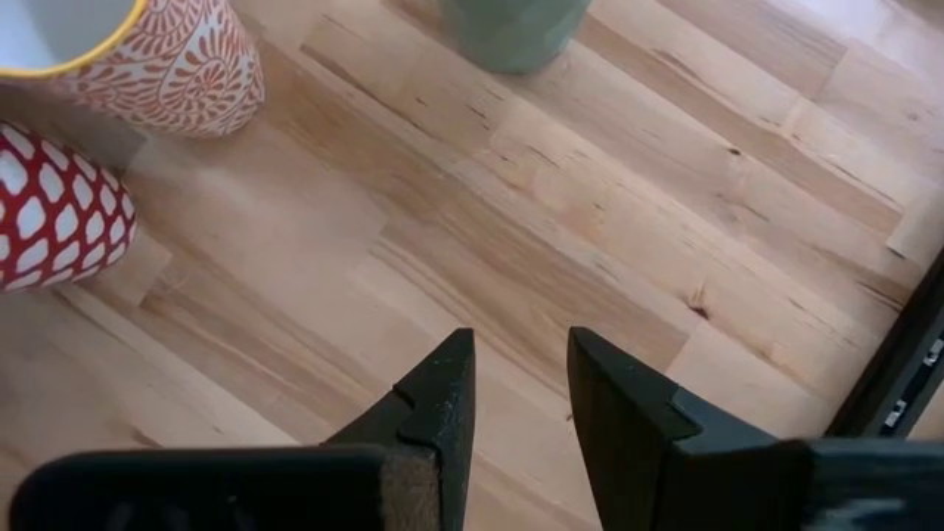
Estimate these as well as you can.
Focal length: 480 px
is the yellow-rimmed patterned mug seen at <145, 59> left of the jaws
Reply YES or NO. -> YES
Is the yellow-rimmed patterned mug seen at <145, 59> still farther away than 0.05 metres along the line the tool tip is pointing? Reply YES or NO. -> YES
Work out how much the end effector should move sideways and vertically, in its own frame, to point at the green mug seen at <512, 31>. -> 0.003 metres right and 0.078 metres up
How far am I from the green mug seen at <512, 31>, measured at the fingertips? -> 0.158 metres
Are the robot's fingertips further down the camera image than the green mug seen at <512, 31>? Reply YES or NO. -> YES
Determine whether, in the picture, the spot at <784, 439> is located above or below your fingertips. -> below
